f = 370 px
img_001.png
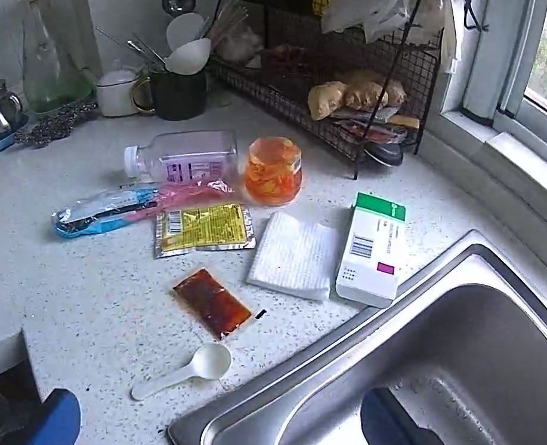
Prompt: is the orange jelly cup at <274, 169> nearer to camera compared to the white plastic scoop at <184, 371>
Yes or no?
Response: No

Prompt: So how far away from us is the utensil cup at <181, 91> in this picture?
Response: Approx. 52.8 cm

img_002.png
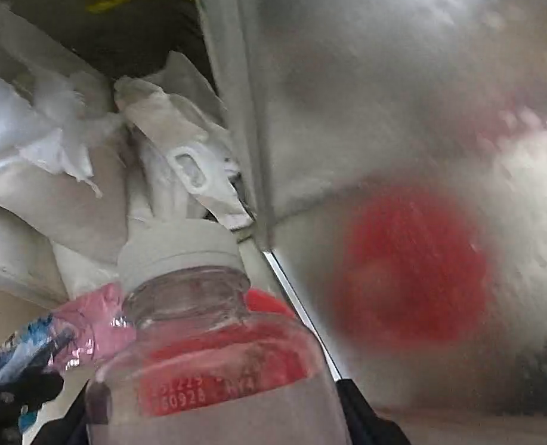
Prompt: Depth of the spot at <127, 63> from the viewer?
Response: Approx. 39.8 cm

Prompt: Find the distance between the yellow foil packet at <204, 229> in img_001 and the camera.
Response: Approx. 36.9 cm

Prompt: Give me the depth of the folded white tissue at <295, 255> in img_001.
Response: Approx. 34.9 cm

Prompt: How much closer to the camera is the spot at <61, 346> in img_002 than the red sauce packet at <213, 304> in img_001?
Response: 15.7 cm

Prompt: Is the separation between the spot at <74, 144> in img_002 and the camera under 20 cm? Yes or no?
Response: No

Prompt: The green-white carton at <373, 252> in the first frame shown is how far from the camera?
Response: Approx. 33.9 cm

